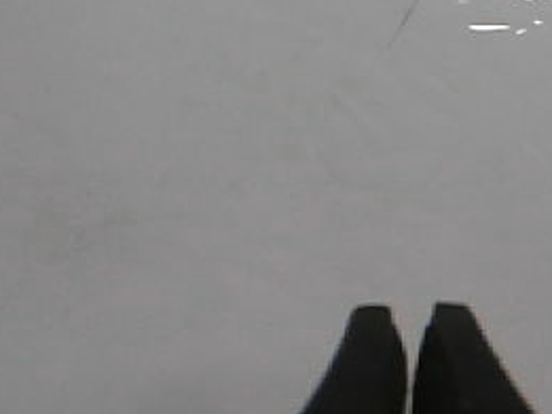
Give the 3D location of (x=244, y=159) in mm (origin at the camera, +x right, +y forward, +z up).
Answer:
(-8, 276, 12)

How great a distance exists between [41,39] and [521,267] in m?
0.14

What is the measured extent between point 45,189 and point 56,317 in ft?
0.11

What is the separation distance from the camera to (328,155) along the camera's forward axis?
10.75 inches

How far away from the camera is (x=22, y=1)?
0.30 meters

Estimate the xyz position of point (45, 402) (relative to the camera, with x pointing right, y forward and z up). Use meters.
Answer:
(-0.054, 0.266, -0.046)

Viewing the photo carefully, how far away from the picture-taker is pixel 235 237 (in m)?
0.27

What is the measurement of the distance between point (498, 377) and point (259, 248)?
6.89 inches

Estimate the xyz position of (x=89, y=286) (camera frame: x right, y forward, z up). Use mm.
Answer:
(-46, 272, -19)

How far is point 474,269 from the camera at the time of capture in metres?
0.26

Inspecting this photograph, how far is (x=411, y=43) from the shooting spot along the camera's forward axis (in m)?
0.28

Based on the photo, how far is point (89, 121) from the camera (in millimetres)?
284

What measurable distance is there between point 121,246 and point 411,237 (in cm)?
7.3

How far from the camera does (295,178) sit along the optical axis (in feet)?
0.89

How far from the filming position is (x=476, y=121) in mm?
270

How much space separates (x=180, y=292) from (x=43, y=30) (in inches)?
3.30

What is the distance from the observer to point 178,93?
0.930ft

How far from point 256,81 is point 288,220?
0.04 meters
